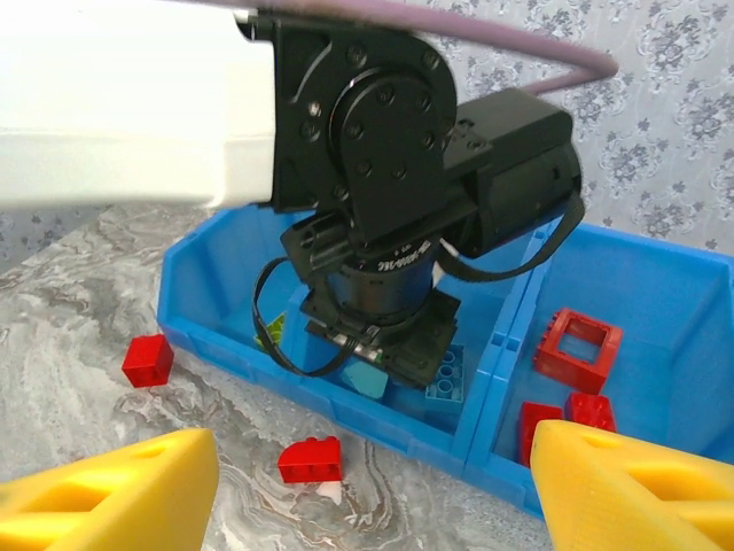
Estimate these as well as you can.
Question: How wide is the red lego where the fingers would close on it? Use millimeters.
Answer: 48 millimetres

